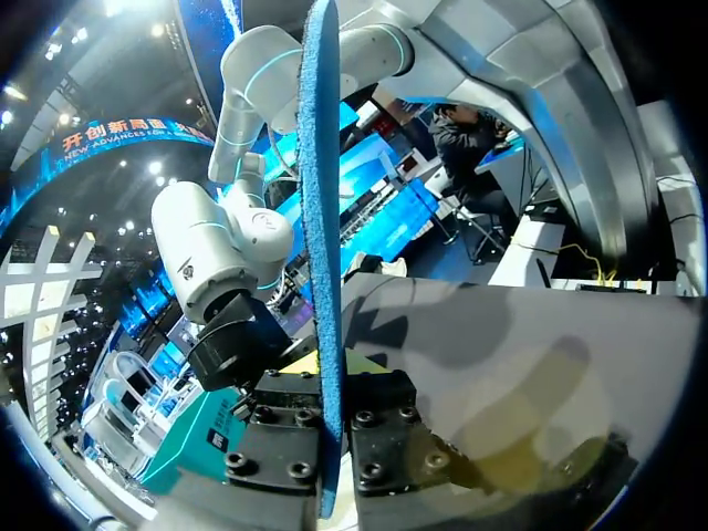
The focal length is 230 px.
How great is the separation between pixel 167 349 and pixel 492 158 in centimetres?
697.3

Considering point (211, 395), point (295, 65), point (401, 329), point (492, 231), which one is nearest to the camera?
point (295, 65)

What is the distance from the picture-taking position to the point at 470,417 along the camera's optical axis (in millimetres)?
179

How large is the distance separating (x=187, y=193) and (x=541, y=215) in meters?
0.939

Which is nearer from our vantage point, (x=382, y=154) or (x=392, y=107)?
(x=382, y=154)

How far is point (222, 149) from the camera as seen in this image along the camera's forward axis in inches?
16.69

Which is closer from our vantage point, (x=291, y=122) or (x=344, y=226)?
(x=291, y=122)

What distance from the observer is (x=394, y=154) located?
228.7 cm

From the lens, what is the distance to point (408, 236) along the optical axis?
8.194ft

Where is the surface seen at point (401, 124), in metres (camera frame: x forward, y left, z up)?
(5.152, -1.424, 3.614)

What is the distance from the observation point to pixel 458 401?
0.690 ft

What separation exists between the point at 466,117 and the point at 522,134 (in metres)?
0.739

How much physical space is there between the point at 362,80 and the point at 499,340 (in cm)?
42.8

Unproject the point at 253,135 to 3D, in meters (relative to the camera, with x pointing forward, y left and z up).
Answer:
(0.409, 0.192, 0.270)

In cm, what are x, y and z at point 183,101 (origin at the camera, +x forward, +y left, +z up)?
(307.2, 339.9, 341.3)

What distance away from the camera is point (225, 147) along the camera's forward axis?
41.8 cm

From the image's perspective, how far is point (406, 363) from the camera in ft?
1.094

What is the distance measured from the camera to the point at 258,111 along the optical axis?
0.878 ft

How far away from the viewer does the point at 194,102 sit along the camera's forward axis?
130.92 inches

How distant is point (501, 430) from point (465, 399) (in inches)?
2.63

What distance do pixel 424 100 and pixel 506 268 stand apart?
530 mm

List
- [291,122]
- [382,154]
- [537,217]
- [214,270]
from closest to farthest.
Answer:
[214,270]
[291,122]
[537,217]
[382,154]

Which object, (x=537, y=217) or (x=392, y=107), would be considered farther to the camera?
(x=392, y=107)
